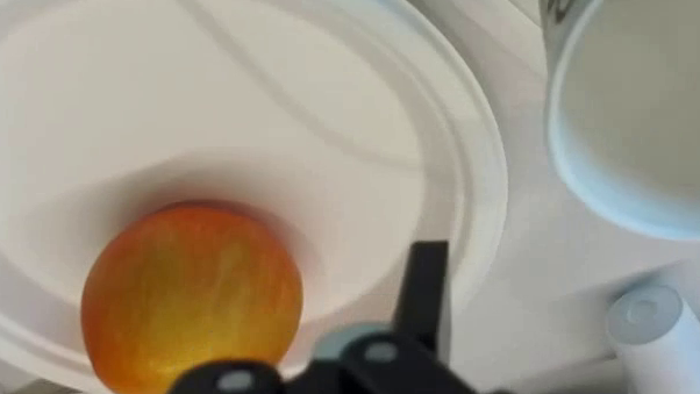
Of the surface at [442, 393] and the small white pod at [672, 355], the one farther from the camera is the small white pod at [672, 355].
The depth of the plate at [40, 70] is 30 cm.
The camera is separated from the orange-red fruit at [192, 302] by 30 cm.
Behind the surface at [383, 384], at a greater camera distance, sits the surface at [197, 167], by 21 cm.
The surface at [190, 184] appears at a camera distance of 33 cm.
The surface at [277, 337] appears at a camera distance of 32 cm.
